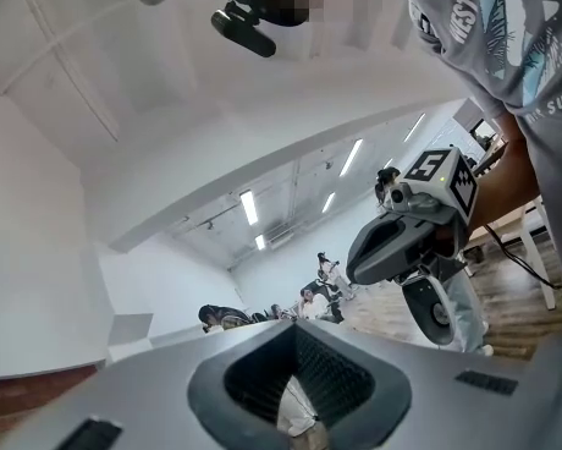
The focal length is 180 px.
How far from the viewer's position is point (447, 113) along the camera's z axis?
3.736 metres

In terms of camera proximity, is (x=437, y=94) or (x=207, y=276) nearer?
(x=437, y=94)

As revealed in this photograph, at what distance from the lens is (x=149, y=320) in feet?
3.600

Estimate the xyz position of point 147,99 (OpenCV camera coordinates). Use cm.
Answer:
(-128.6, -119.8, 136.7)

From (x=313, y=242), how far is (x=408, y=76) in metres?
4.611

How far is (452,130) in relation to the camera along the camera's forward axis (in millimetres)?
3792

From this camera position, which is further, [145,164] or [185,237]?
[185,237]

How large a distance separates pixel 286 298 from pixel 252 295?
0.968m

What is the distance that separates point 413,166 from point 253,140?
4.465 ft

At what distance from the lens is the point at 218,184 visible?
1284 mm

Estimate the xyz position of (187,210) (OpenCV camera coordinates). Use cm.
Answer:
(-70.0, -10.8, 130.9)

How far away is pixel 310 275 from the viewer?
16.774 feet

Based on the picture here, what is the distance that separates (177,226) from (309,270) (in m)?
3.669

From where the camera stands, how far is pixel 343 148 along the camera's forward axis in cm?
397.5

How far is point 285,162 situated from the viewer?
59.78 inches

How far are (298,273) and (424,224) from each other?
5187 millimetres

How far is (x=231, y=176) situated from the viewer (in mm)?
1303

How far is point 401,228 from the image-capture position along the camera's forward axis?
191mm

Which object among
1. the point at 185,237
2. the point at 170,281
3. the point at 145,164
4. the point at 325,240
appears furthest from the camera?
the point at 325,240

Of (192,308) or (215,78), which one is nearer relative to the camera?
(215,78)

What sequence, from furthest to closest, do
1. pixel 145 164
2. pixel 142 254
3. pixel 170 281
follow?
pixel 170 281 > pixel 142 254 > pixel 145 164

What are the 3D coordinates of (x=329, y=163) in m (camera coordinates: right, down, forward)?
(0.996, -1.300, 3.671)

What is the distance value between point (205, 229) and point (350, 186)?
177.34 inches
